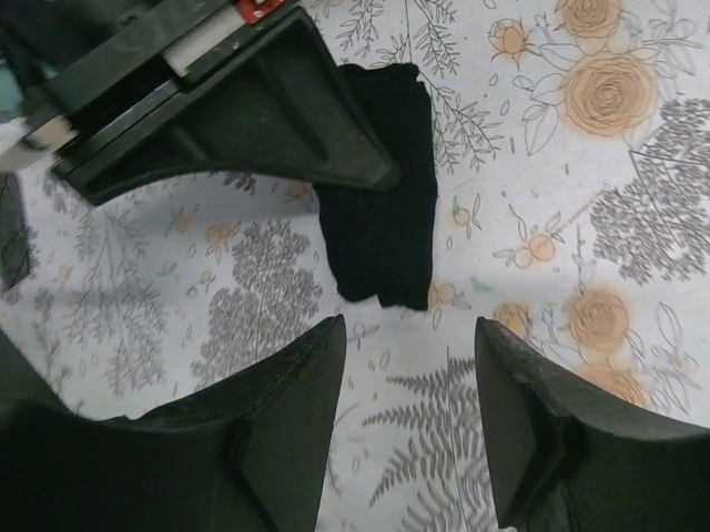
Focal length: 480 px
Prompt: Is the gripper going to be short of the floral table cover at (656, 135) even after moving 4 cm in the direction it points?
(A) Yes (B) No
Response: A

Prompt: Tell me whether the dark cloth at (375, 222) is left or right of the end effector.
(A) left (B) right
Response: A

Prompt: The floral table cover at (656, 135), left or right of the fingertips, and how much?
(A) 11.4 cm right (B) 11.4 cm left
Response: A

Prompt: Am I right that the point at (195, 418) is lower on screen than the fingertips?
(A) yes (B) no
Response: A

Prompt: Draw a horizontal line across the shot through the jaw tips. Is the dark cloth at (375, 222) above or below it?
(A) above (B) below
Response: A

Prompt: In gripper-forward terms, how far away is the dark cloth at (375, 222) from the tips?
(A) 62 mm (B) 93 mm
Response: B

